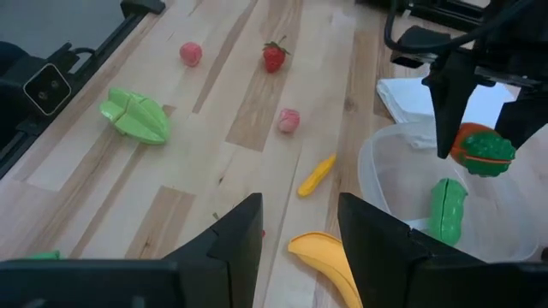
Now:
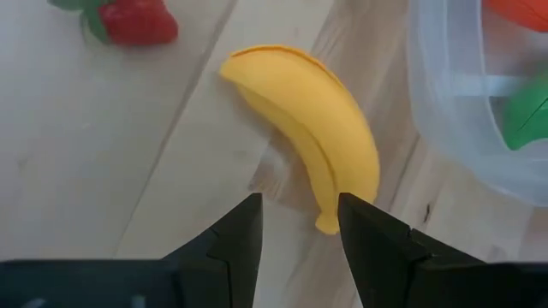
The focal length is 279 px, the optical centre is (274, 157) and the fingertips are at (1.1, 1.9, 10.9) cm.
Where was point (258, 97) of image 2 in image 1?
[310, 258]
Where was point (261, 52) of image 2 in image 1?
[307, 236]
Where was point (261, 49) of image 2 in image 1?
[306, 234]
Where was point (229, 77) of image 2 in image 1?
[293, 251]
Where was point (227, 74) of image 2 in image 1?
[291, 250]
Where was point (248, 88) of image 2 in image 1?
[304, 255]
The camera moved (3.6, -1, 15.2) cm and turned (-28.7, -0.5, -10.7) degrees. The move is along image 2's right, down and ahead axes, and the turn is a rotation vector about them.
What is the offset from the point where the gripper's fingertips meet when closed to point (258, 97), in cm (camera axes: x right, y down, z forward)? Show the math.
Same point in image 1: (310, 258)
Lens distortion: small
With the camera's turn undone = (310, 258) rotated by (28.7, 0.5, 10.7) degrees = (305, 120)
Parallax in x = 305 - 258 = 47 px
Pixels from centre = 305 - 274 = 31 px
Depth = (focal length · move right - pixels from centre · move ahead) / parallax = (279 · 3.6 - 31 · 15.2) / 47 = (1004.4 - 471.2) / 47 = 533.2 / 47 = 11.3 cm
Right of the camera = (x - centre x) · depth / focal length = (258 - 274) · 11.3 / 279 = -0.6 cm
Down from the camera = (y - centre y) · depth / focal length = (97 - 157) · 11.3 / 279 = -2.4 cm
Offset = (right, down, depth) - fingertips = (-0.6, -2.4, 11.3) - (1.1, 1.9, 10.9) = (-1.7, -4.3, 0.4) cm
Would closing now pinch that exact spot? no
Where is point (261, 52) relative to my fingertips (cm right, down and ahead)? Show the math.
Same point in image 1: (307, 236)
Lens distortion: small
With the camera's turn undone = (307, 236) rotated by (28.7, 0.5, 10.7) degrees = (307, 99)
Parallax in y = 99 - 52 = 47 px
Pixels from centre = 99 - 157 = -58 px
Depth = (focal length · move down - pixels from centre · move ahead) / parallax = (279 · (-1) - (-58) · 15.2) / 47 = (-279 - (-881.6)) / 47 = 602.6 / 47 = 12.8 cm
Right of the camera = (x - centre x) · depth / focal length = (261 - 274) · 12.8 / 279 = -0.6 cm
Down from the camera = (y - centre y) · depth / focal length = (52 - 157) · 12.8 / 279 = -4.8 cm
Offset = (right, down, depth) - fingertips = (-0.6, -4.8, 12.8) - (1.1, 1.9, 10.9) = (-1.7, -6.7, 1.9) cm
Would closing now pinch that exact spot? no
